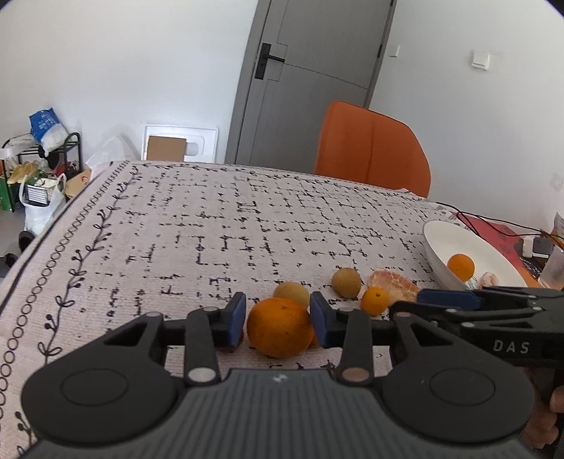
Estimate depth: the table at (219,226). Along the camera's viewing axis, the table at (219,226) is 27.0cm out.
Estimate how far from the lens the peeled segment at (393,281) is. Judging by eye, the peeled segment at (393,281) is 23.4cm from the camera.
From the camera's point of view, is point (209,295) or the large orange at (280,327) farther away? For the large orange at (280,327) versus point (209,295), the deeper object is point (209,295).
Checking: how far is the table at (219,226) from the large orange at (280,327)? A straight line from the table at (219,226) to the large orange at (280,327) would be 16.2cm long.
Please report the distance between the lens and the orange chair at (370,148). Looking through the camera, the orange chair at (370,148) is about 78.5cm away.
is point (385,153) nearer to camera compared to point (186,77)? yep
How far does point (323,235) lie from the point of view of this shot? Point (323,235) has a depth from the camera of 29.9cm.
